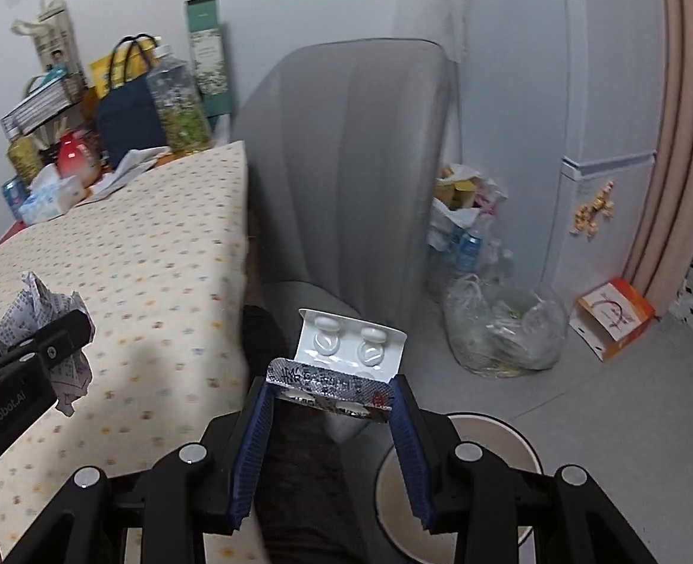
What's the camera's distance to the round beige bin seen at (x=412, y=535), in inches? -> 16.1
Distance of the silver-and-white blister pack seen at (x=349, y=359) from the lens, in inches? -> 5.5
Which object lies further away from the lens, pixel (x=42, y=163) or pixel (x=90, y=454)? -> pixel (x=42, y=163)
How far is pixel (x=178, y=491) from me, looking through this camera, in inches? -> 2.4
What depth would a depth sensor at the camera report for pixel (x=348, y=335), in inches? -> 5.6
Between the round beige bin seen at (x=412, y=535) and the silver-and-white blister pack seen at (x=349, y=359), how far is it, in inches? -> 16.7
